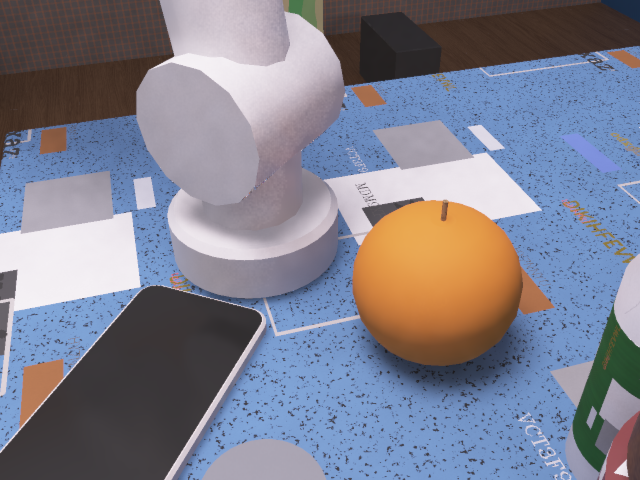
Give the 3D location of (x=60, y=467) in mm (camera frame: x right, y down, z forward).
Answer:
(-108, 95, 281)

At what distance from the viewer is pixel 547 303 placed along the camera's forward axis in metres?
0.368

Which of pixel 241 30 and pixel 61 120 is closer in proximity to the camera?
pixel 241 30

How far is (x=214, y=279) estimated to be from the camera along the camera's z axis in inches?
14.37

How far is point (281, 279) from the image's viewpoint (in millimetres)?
364

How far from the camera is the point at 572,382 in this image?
32.5 cm

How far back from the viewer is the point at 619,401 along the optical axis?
24.6cm

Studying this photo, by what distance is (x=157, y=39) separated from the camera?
114.23 inches

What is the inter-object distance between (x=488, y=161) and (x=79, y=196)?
287 millimetres

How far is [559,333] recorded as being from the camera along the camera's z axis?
1.150 feet

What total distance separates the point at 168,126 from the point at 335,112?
9.1 cm

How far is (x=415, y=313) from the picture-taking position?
292 millimetres

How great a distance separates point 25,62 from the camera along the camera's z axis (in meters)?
2.801

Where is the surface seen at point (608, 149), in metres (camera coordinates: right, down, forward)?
(0.213, -0.067, 0.498)

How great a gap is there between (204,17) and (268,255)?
122 millimetres

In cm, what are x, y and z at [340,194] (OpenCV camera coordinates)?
(1.4, -3.1, 45.5)

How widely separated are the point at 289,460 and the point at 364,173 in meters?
0.332

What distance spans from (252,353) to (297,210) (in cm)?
8.7

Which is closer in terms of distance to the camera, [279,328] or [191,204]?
[279,328]

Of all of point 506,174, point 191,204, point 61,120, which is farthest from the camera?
point 61,120

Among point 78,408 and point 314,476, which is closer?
point 314,476

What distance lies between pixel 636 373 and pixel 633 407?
0.016 meters

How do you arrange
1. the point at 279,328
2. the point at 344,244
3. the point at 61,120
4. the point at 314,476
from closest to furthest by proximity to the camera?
the point at 314,476 < the point at 279,328 < the point at 344,244 < the point at 61,120
